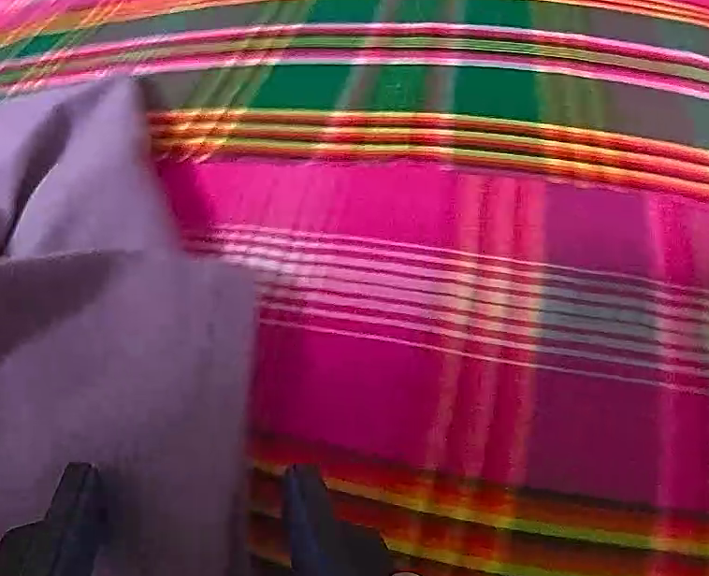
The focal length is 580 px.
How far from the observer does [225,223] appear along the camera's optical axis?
196 mm

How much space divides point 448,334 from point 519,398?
2.7 centimetres

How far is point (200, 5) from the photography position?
1.052ft

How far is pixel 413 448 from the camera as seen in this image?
0.463ft

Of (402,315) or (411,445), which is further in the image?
(402,315)

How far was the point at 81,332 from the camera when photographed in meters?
0.132

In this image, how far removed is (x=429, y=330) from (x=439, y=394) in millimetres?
20

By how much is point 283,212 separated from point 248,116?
0.063 m

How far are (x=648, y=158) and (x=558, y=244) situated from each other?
0.062 meters

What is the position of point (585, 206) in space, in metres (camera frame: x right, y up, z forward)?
(0.079, 0.028, 0.183)

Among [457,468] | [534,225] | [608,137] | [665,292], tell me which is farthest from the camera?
[608,137]

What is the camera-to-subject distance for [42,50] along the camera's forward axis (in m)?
0.328

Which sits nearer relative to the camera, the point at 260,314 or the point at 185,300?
the point at 185,300

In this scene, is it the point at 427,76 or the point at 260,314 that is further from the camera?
the point at 427,76

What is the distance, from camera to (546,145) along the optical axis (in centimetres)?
20.2

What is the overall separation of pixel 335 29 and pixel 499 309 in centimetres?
17.9

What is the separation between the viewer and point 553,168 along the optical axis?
19.5 centimetres

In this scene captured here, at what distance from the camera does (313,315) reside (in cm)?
16.9

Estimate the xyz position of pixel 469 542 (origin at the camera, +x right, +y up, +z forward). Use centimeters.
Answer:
(3.0, -5.8, 12.5)

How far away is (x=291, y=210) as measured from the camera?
196mm

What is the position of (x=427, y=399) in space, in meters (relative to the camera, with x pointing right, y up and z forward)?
(0.020, -0.028, 0.149)

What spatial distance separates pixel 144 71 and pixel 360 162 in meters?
0.147

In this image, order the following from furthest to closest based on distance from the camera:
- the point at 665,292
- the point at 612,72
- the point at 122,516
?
the point at 612,72, the point at 665,292, the point at 122,516
